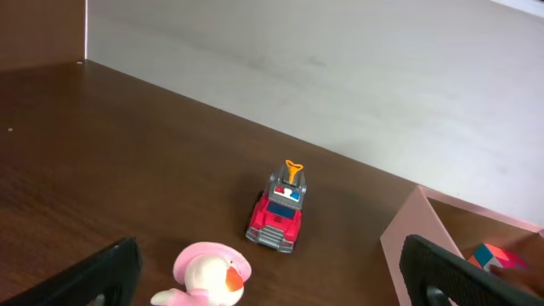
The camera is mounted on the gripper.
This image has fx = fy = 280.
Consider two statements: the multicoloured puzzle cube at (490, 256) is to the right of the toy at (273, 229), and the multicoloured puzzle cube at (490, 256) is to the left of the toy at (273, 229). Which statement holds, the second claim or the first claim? the first claim
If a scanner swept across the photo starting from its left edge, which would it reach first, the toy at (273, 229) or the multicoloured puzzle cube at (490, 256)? the toy
